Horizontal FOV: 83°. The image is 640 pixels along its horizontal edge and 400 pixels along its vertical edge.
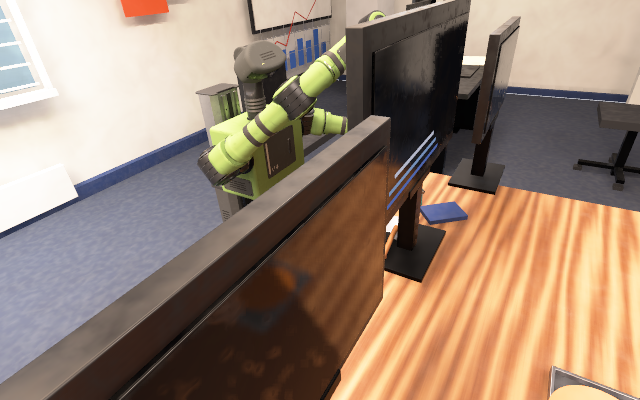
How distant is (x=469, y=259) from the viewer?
3.585 ft

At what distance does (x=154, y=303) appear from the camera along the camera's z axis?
21.8 centimetres

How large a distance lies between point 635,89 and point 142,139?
5223mm

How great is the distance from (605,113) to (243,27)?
12.431 ft

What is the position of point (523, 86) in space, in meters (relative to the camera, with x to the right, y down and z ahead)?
(2.807, -1.565, 4.974)

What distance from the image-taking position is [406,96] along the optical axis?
2.431 ft

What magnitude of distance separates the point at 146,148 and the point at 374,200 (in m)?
3.69

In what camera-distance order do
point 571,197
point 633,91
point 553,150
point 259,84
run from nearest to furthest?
point 259,84, point 571,197, point 553,150, point 633,91

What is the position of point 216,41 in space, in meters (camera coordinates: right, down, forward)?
(-1.172, -1.795, 4.085)

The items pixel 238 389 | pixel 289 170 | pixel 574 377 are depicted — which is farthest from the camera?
pixel 289 170

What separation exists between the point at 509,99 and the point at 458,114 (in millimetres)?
1383

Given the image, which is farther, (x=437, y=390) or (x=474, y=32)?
(x=474, y=32)

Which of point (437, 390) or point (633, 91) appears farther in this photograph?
point (633, 91)

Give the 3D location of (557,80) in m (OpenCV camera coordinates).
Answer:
(3.123, -1.571, 4.742)

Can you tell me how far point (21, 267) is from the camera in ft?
7.75

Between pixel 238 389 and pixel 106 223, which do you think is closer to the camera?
pixel 238 389

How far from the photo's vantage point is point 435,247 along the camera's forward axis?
1127mm

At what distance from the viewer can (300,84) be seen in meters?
0.86

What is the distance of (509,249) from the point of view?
1121 millimetres

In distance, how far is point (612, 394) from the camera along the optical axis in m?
0.72

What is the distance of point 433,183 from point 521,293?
62.6 centimetres

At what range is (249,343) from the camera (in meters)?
0.30

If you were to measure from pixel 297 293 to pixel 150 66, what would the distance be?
378.3 cm
